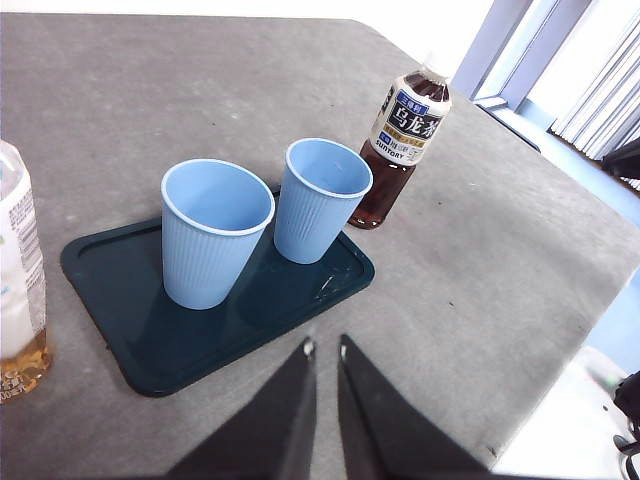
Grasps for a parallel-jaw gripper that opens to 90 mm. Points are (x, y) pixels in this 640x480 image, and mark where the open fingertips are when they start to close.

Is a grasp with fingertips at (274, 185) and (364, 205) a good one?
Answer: Yes

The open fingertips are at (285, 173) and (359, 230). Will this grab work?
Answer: No

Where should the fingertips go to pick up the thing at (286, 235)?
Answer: [[274, 177], [364, 204]]

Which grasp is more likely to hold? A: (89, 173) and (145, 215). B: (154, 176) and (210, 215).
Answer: B

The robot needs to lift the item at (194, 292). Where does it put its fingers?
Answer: [[154, 206], [270, 233]]

